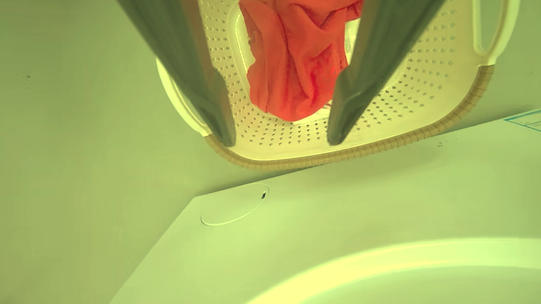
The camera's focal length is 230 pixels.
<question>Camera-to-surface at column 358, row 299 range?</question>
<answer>Approximately 194mm</answer>
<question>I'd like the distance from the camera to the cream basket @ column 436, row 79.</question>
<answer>Approximately 259mm</answer>
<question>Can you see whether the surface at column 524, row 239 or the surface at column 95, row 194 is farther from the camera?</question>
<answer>The surface at column 95, row 194</answer>
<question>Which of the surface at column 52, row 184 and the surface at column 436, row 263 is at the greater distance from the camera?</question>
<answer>The surface at column 52, row 184</answer>
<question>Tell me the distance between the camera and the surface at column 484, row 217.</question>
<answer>Approximately 203mm</answer>
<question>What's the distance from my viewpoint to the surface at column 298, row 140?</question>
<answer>Approximately 320mm</answer>
